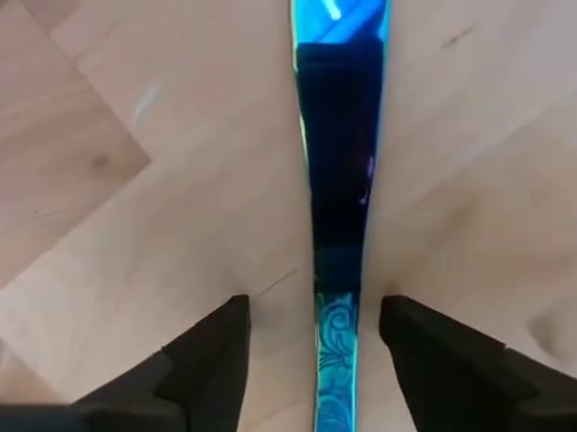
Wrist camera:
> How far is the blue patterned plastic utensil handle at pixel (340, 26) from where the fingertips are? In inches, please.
~2.6 inches
